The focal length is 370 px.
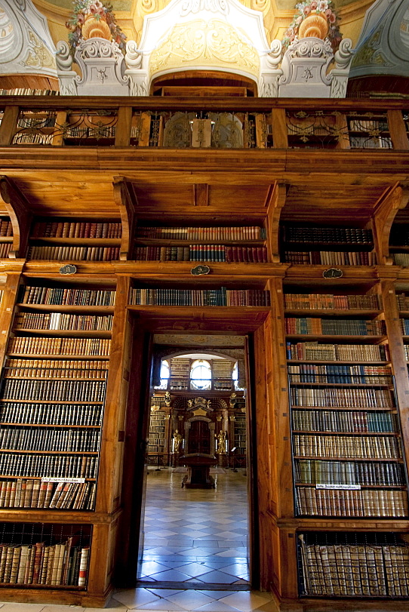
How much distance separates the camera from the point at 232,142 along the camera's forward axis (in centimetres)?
504

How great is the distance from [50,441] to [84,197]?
231cm

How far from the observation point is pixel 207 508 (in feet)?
21.0

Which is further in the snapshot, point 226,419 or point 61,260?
point 226,419

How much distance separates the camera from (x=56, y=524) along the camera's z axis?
3.07 meters

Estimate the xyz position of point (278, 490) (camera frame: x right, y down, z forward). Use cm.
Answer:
(59, 145, 288)

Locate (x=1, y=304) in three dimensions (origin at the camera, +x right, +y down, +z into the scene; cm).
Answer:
(-187, -1, 339)

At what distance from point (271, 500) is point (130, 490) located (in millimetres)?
1259

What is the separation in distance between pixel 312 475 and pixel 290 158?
2.69m

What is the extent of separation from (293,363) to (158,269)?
1504mm

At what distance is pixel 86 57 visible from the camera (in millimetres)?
5000

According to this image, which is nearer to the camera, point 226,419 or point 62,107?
point 62,107

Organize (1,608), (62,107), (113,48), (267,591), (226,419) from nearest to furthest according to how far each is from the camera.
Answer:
(1,608)
(267,591)
(62,107)
(113,48)
(226,419)

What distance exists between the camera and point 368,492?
2936 millimetres

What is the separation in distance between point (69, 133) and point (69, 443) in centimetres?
343

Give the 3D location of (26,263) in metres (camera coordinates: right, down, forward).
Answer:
(-1.69, -0.40, 3.53)

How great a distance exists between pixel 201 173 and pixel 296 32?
3084 mm

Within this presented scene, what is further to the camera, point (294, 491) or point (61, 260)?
point (61, 260)

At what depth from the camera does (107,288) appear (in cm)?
384

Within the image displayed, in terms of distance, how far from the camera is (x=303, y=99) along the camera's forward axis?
367cm

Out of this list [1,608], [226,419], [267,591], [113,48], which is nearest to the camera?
[1,608]

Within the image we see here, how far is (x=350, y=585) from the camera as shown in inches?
107

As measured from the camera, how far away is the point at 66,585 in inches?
106
